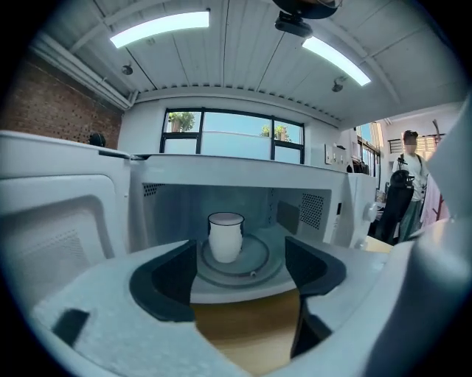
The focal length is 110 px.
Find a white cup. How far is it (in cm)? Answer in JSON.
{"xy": [226, 236], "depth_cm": 19.1}
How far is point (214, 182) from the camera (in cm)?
11.8
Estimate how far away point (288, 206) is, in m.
0.29
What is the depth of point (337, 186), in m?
0.15
